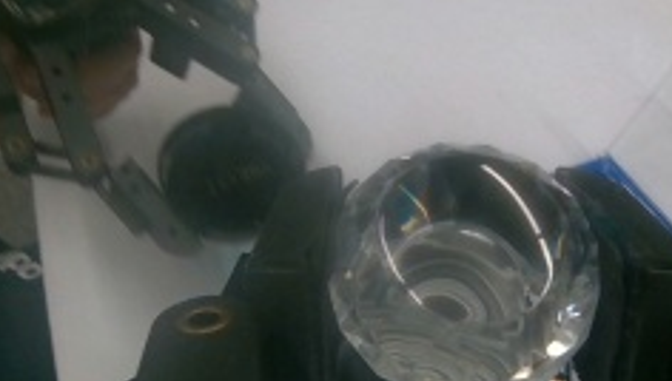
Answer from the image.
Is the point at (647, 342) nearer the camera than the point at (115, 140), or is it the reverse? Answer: The point at (647, 342).
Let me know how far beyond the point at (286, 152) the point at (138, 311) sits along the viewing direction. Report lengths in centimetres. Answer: 4.8 centimetres.
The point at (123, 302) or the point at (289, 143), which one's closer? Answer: The point at (289, 143).
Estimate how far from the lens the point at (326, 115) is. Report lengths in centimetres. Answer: 36.2 centimetres.
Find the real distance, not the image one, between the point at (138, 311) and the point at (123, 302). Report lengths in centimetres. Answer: 0.8 centimetres.
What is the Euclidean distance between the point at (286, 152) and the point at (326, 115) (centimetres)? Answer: 13.4 centimetres.
